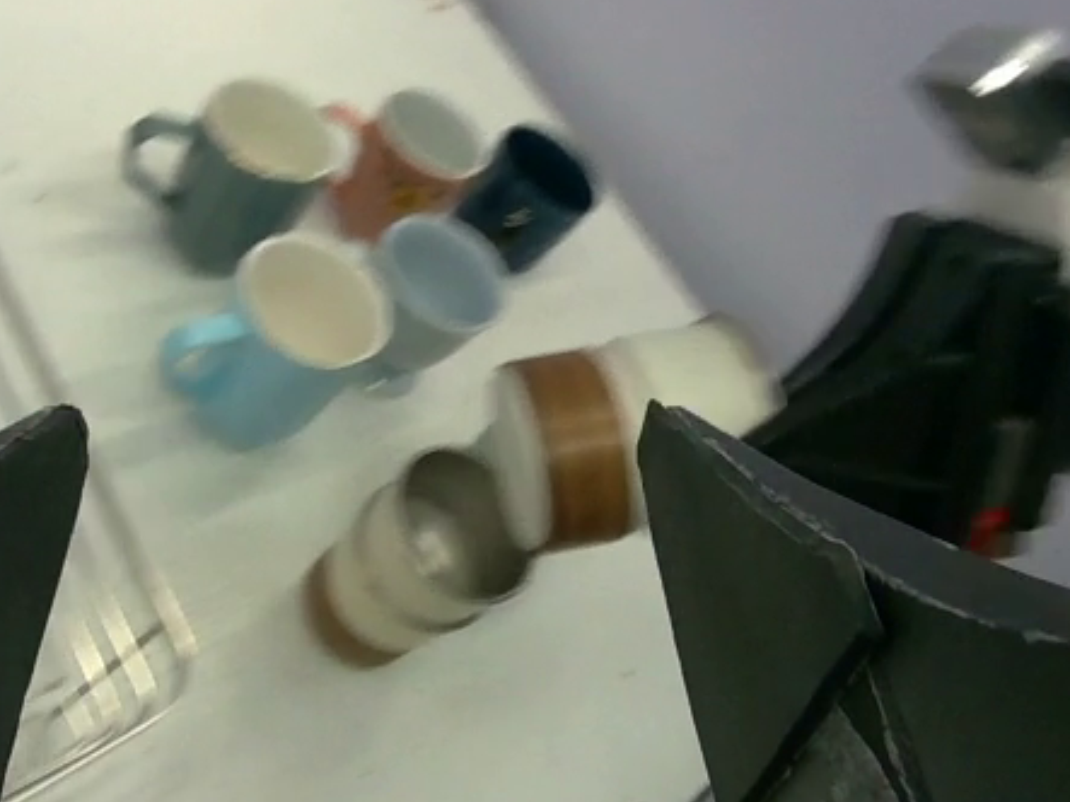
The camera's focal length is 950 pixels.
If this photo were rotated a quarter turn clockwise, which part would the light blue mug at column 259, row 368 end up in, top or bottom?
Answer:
Top
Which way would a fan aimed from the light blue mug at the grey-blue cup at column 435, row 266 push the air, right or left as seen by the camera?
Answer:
Right
